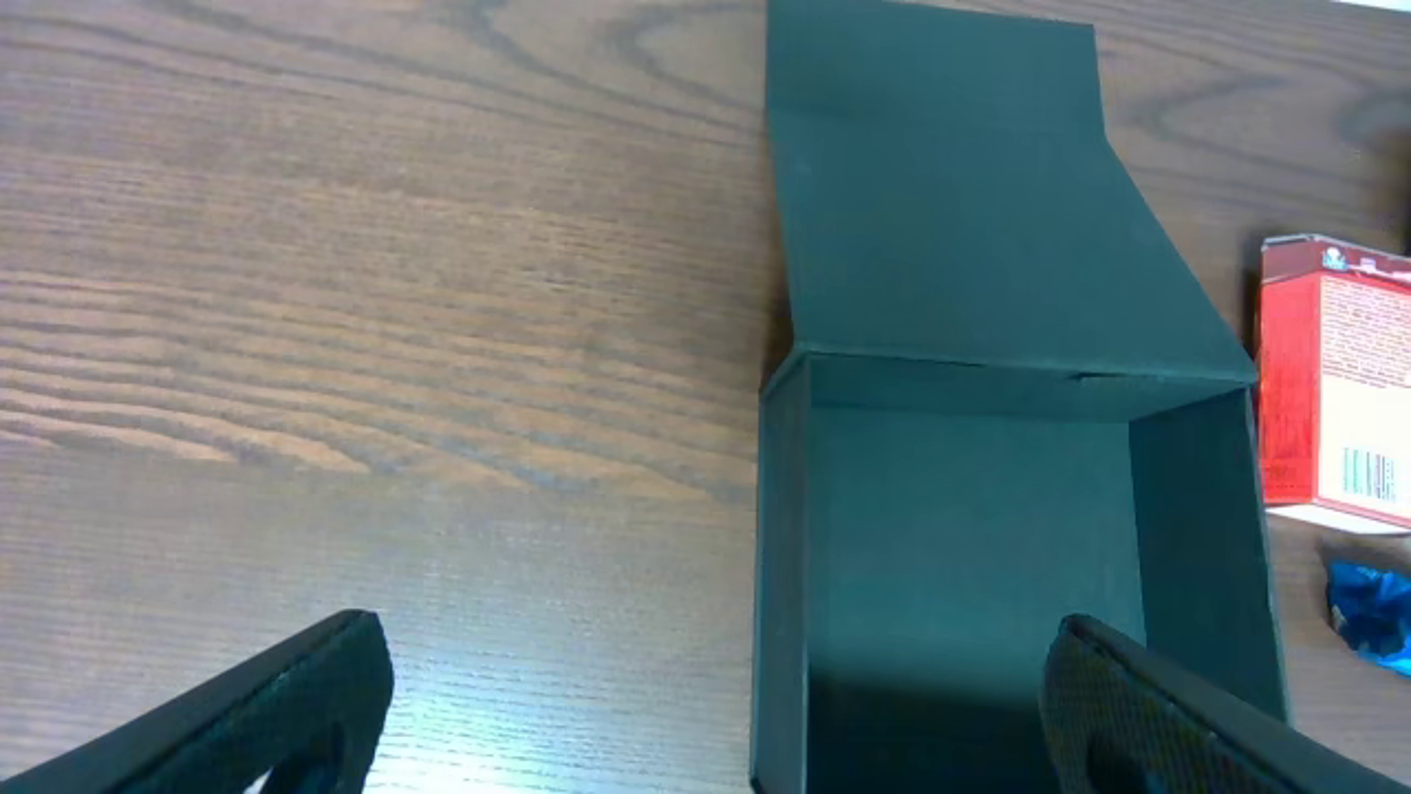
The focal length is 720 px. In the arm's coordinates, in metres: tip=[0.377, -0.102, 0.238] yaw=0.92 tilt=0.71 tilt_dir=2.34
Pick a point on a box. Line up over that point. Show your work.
Box: pixel (1010, 470)
Going straight down, the gripper lands at: (638, 595)
Offset right in the picture ≈ 0.185 m
Offset up in the picture ≈ 0.063 m
Picture right, in the arm's axes = (cos(yaw), sin(yaw)) = (cos(0.92), sin(0.92)) = (0.606, 0.796)
Picture up, in the arm's axes = (-sin(yaw), cos(yaw)) = (-0.796, 0.606)
Move = offset right * picture right + offset up * picture up = 0.185 * (0.606, 0.796) + 0.063 * (-0.796, 0.606) = (0.062, 0.185) m
New position = tip + move = (0.377, -0.102) + (0.062, 0.185) = (0.439, 0.083) m
Distance to move = sqrt(0.062^2 + 0.185^2) = 0.195 m
Lined up already (within 0.02 m)? 0.195 >= 0.02, so no
